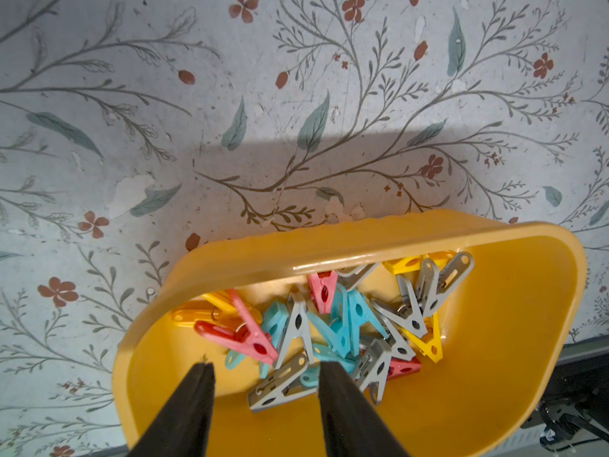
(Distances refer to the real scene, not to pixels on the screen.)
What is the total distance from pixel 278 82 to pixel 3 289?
0.619 feet

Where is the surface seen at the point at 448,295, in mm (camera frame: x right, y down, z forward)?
(105, 47, 214)

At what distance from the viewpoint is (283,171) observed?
0.537 ft

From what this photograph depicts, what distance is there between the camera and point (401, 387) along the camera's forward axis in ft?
0.752

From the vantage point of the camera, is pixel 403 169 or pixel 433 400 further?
pixel 433 400

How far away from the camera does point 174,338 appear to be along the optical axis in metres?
0.166

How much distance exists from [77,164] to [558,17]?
0.989 ft

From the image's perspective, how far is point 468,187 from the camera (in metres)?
0.212

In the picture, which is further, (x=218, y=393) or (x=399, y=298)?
(x=399, y=298)

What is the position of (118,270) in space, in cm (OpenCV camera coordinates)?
(-11.2, 2.3, 14.9)

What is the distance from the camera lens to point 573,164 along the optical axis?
0.237 metres

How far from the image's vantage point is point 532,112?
20.8cm

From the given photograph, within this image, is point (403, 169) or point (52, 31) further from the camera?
point (403, 169)

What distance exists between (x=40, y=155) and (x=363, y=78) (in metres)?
0.179

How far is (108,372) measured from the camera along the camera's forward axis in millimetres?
165

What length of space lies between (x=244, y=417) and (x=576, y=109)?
0.325m

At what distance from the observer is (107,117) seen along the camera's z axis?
12.5cm
